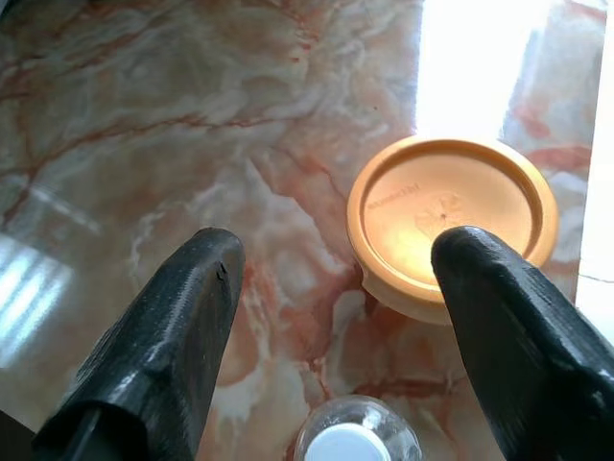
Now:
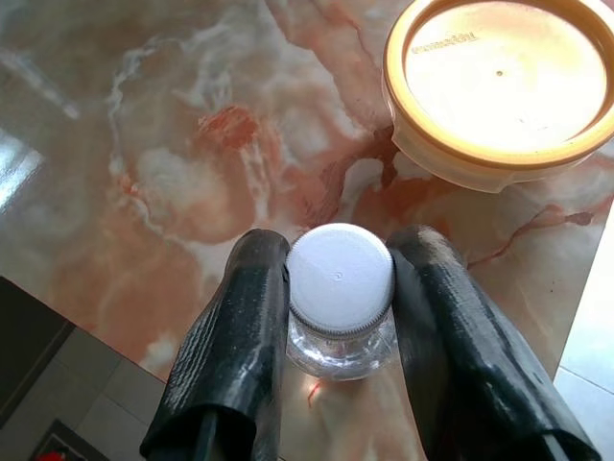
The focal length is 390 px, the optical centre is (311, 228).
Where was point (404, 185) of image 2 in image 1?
[386, 311]
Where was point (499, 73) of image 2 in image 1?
[443, 216]
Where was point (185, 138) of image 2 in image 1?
hidden
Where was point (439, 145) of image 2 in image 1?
[399, 292]
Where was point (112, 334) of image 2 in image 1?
out of view
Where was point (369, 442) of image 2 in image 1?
out of view
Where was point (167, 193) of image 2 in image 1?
hidden
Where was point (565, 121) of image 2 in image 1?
hidden
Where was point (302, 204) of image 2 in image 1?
[299, 339]
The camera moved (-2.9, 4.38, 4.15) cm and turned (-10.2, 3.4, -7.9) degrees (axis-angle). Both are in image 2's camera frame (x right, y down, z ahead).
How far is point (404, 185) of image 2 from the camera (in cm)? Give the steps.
In image 1: (386, 311)
Lens distortion: small
Without the rotation = (386, 311) rotated by (10.2, -3.4, 7.9) degrees = (354, 248)
Parallax in y = 248 - 185 = 63 px
Pixels from centre = 248 - 228 = 20 px
Depth = (focal length * move down - pixels from centre * move ahead) / parallax = (390 * 4.38 - 20 * 4.15) / 63 = (1708.2 - 83) / 63 = 1625.2 / 63 = 25.8 cm
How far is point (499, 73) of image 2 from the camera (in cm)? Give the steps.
In image 1: (443, 216)
Lens distortion: small
Without the rotation = (443, 216) rotated by (10.2, -3.4, 7.9) degrees = (425, 163)
Parallax in y = 163 - 73 = 90 px
Pixels from centre = 163 - 228 = -65 px
Depth = (focal length * move down - pixels from centre * move ahead) / parallax = (390 * 4.38 - (-65) * 4.15) / 90 = (1708.2 - (-269.75)) / 90 = 1977.95 / 90 = 22.0 cm
